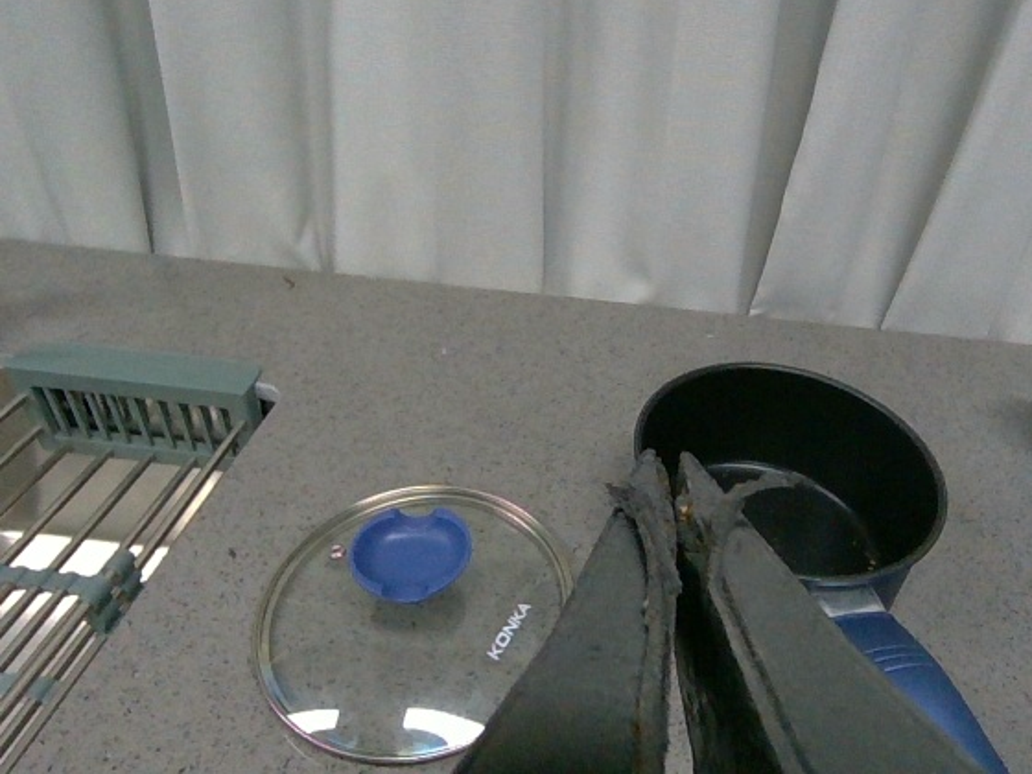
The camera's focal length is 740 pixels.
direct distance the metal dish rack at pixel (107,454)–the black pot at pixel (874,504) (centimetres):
59
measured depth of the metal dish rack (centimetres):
59
